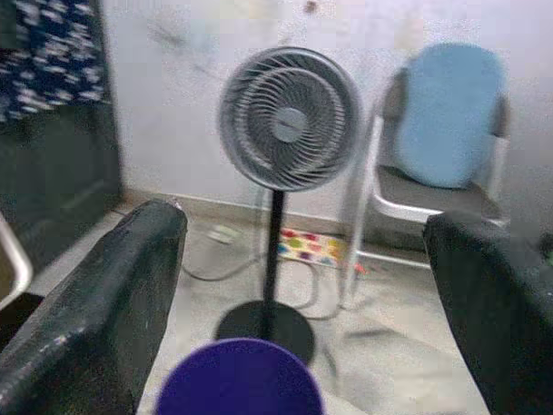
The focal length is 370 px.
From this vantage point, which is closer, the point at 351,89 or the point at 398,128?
the point at 351,89

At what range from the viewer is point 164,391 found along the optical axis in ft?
1.991

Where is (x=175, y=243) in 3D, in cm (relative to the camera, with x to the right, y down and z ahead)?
(-2.4, 0.9, 8.8)

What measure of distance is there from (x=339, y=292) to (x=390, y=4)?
3.136 feet

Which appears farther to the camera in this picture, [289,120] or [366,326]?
[366,326]

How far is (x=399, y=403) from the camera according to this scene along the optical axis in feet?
2.980

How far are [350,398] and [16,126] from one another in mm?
1150

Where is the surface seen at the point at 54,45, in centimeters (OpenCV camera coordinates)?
(-63.9, -46.5, 106.6)

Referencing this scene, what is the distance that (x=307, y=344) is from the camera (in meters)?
1.028

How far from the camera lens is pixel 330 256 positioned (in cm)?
144.2

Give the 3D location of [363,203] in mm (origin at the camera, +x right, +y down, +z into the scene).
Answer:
(282, -11, 1201)

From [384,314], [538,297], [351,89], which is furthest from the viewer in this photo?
[384,314]

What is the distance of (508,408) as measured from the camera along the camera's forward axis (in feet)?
0.227

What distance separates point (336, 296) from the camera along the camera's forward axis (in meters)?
1.248

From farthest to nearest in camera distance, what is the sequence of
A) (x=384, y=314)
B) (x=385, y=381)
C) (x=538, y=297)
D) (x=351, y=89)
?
(x=384, y=314) > (x=385, y=381) > (x=351, y=89) > (x=538, y=297)

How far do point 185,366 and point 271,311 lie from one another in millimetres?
392

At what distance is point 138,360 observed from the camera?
7.2 centimetres

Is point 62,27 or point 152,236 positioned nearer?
point 152,236

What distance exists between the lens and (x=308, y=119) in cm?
67.8

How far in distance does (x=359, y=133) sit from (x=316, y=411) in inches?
18.99

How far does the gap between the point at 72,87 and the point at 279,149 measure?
2.780 ft

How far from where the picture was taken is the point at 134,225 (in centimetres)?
7.8
